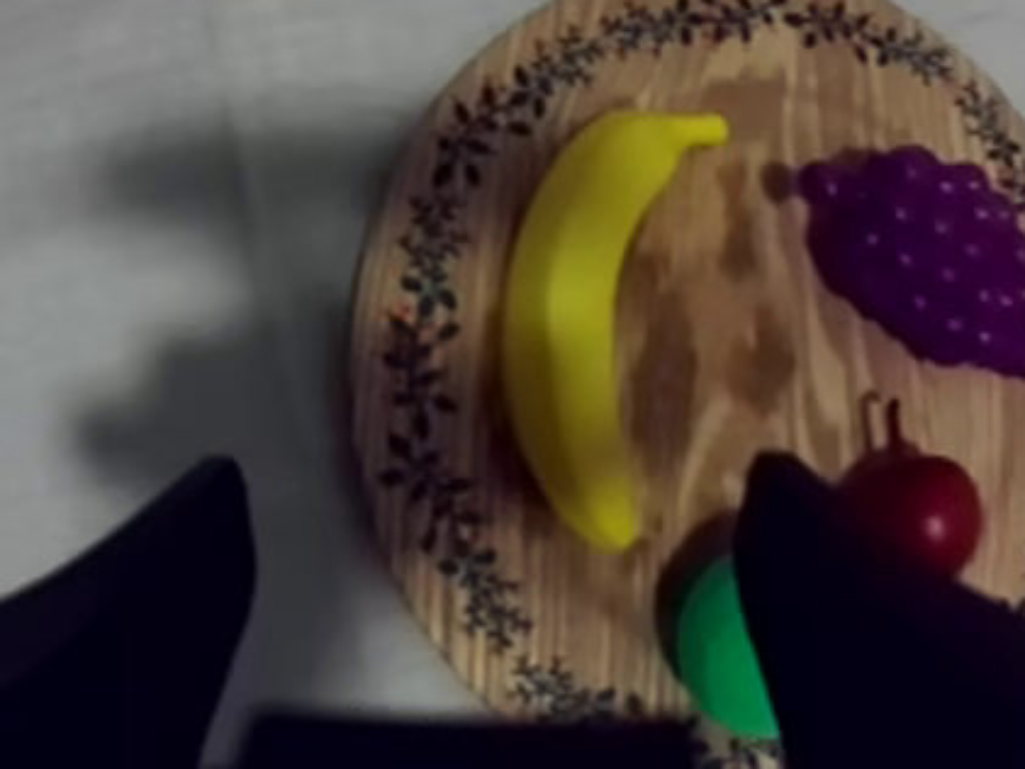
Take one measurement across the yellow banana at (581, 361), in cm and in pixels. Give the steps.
Actual size: about 12.4 cm
Endpoints: (550, 501), (637, 109)
Size in pixels = sqrt((637 - 550)^2 + (501 - 109)^2) = 402 px
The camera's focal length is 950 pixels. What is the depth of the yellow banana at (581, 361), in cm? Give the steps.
Depth = focal length * actual size / size in pixels = 950 * 12.4 / 402 = 29.3 cm
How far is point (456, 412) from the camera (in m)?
0.288
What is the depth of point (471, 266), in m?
0.294
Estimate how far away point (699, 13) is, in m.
0.324
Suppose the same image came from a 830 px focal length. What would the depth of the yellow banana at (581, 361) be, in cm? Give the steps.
Depth = focal length * actual size / size in pixels = 830 * 12.4 / 402 = 25.6 cm
